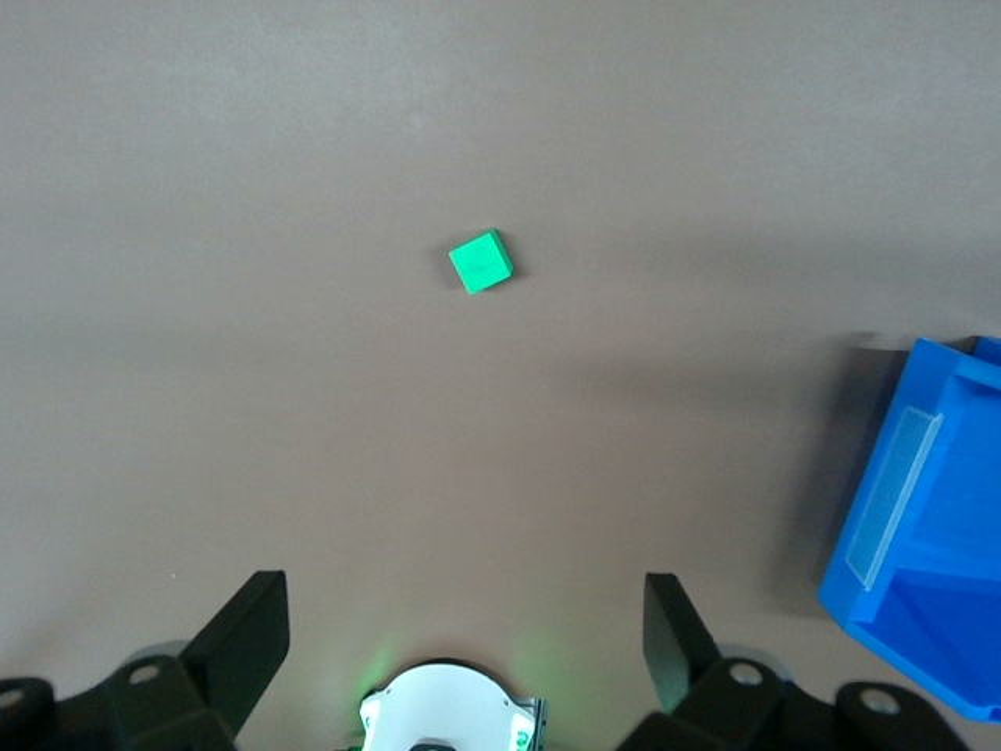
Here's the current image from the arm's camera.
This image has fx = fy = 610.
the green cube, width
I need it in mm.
37
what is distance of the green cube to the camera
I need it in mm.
445
